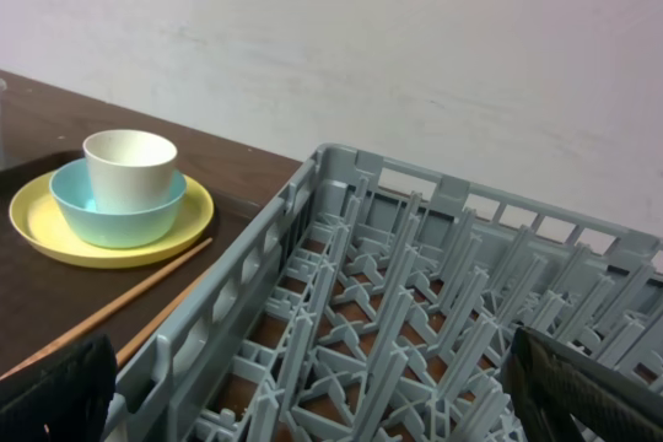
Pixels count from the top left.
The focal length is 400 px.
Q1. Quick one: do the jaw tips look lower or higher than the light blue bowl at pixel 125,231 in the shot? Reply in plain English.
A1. The jaw tips are lower in the shot.

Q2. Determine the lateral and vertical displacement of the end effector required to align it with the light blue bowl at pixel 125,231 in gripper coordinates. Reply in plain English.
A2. It's 0.157 meters left and 0.083 meters down.

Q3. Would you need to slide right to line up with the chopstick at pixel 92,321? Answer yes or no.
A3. No

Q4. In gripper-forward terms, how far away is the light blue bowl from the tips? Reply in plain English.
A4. 0.240 meters more.

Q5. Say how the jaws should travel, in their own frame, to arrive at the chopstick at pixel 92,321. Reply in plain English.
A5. The gripper should go 0.155 meters left, 0.117 meters down and 0.160 meters forward.

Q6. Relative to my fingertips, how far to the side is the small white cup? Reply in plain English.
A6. Roughly 0.162 meters left.

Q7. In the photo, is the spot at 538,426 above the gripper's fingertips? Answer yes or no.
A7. No.

